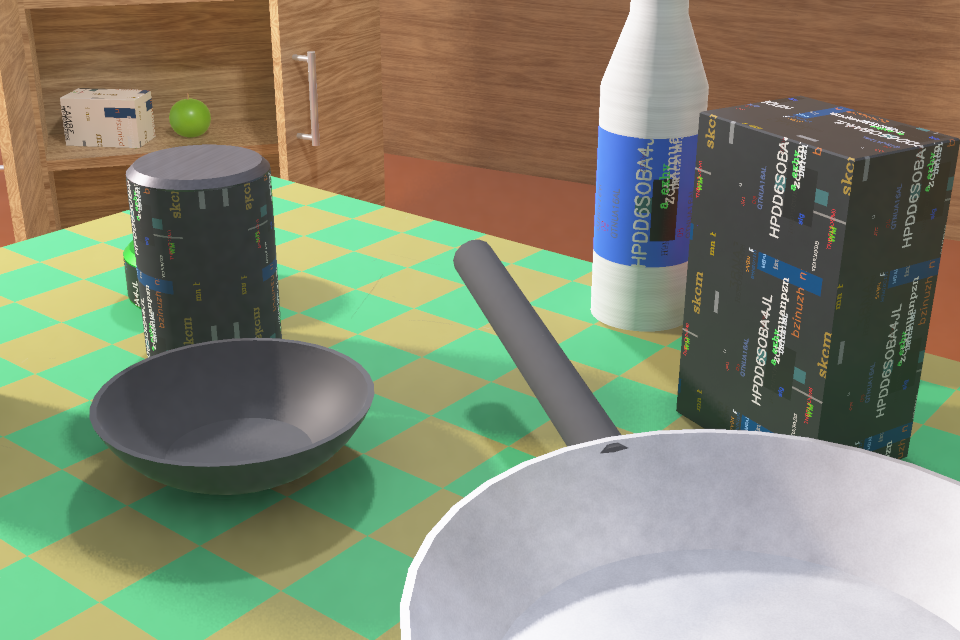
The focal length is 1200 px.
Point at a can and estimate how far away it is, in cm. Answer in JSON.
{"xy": [204, 245], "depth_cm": 60.9}
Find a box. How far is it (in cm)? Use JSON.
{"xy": [812, 271], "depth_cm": 50.8}
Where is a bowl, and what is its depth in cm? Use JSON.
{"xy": [232, 413], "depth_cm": 59.4}
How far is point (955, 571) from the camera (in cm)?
45.2
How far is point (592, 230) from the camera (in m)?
2.989
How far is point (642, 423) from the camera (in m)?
0.598
